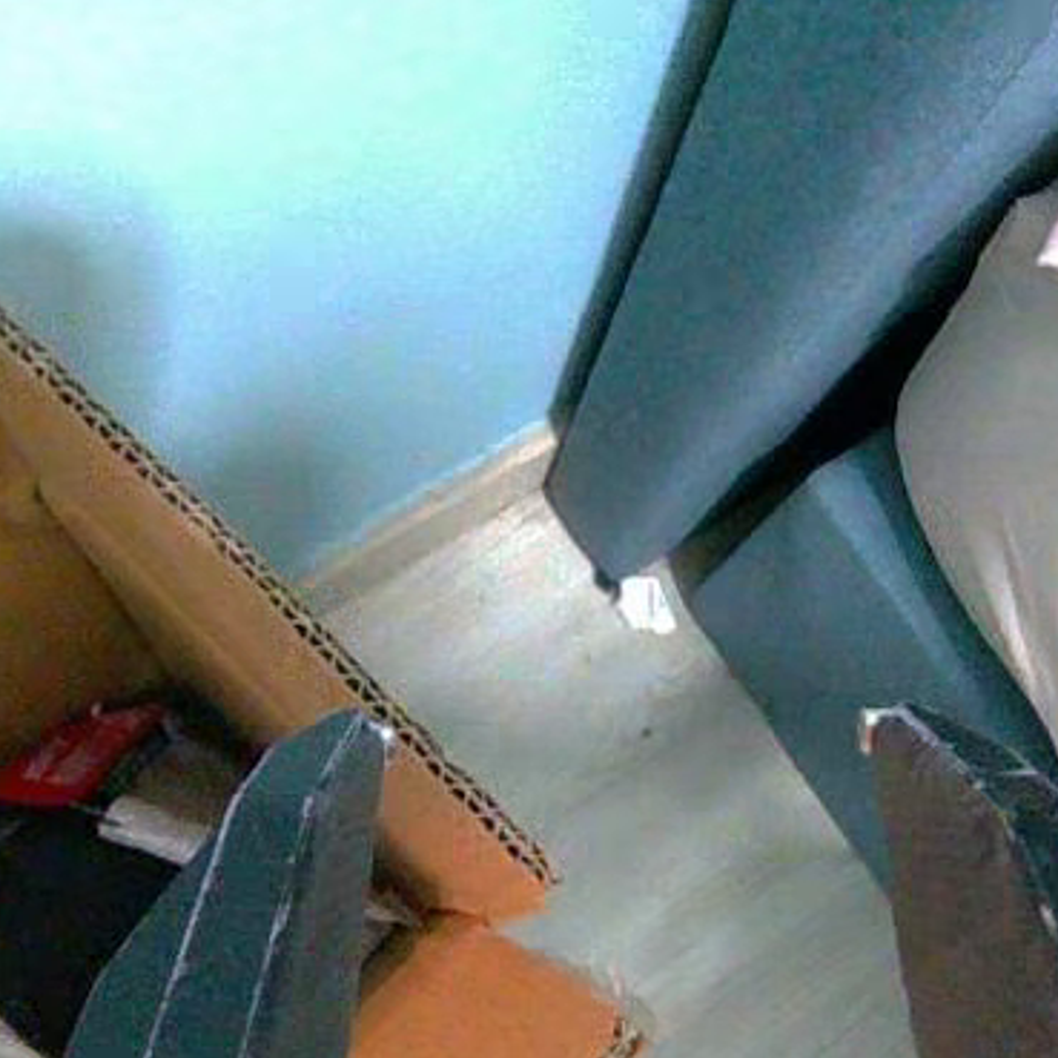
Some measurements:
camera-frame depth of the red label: 53.7cm
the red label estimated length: 8.1cm
